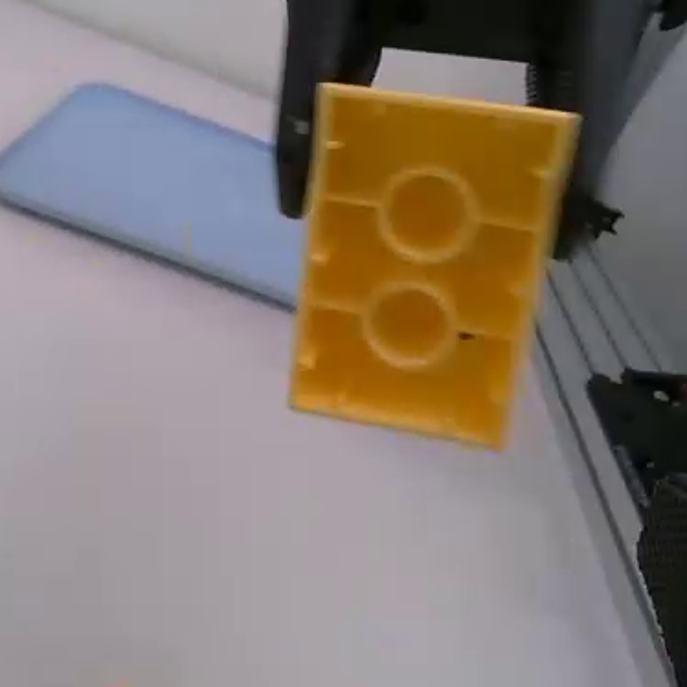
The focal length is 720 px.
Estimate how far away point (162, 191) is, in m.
0.61
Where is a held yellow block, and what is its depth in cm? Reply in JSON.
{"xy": [430, 261], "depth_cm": 9.6}
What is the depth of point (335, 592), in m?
0.35
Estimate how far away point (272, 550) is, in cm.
36.0
